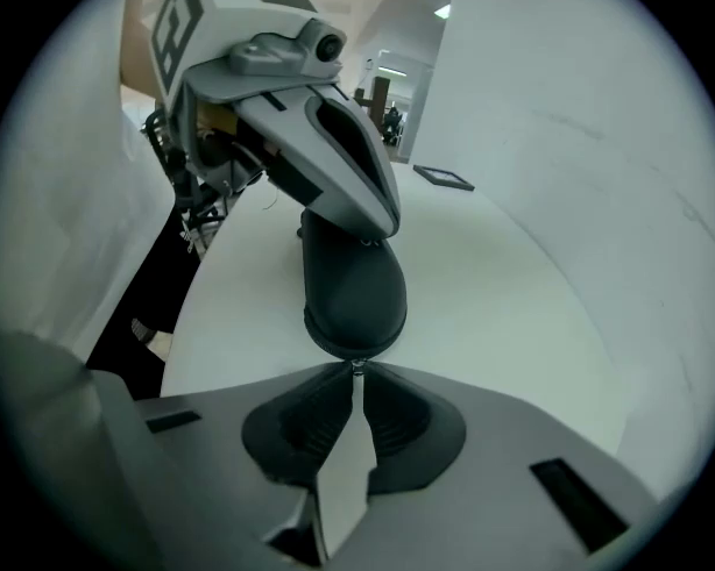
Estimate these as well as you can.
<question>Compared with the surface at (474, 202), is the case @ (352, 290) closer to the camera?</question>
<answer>yes</answer>
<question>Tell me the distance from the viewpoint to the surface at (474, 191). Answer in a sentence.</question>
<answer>The surface at (474, 191) is at a depth of 16.1 inches.</answer>
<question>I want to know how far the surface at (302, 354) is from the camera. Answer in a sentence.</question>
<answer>From where the picture was taken, the surface at (302, 354) is about 4.6 inches away.</answer>
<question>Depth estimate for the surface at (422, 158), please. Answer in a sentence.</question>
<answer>From the lens, the surface at (422, 158) is about 26.0 inches away.</answer>
